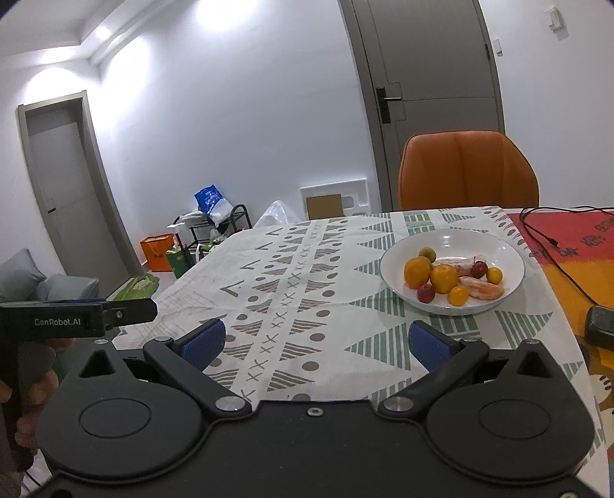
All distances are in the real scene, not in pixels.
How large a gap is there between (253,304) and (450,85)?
5.697 feet

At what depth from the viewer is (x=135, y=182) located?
7.600 ft

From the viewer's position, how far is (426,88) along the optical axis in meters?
1.452

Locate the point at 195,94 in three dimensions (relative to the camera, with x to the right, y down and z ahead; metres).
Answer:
(-0.913, -1.212, 1.801)

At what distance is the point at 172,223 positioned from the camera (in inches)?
93.88

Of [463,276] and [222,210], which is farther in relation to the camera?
[222,210]

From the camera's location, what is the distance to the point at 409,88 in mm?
1484

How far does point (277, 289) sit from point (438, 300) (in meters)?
0.251

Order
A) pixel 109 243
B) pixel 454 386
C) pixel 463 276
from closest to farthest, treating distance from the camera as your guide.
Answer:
pixel 454 386 → pixel 463 276 → pixel 109 243

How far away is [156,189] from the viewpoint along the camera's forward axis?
228.6cm

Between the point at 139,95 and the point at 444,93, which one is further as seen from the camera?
the point at 139,95

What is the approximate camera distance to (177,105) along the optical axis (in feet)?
6.131

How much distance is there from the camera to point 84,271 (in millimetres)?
2040

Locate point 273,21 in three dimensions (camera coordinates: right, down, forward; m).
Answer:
(-0.282, -1.557, 1.439)

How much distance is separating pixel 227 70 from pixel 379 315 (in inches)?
80.09

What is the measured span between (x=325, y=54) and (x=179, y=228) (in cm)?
170.0

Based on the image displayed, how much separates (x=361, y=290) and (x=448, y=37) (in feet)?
5.848

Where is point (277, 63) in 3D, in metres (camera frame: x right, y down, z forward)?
(-0.251, -1.261, 1.591)

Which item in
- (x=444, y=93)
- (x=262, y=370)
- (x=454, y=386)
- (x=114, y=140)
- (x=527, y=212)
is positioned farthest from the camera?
(x=114, y=140)

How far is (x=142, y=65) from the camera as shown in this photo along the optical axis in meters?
1.738

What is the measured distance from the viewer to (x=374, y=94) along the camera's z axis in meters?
1.560

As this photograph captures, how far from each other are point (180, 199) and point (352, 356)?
7.839 feet

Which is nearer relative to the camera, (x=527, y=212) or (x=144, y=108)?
(x=527, y=212)
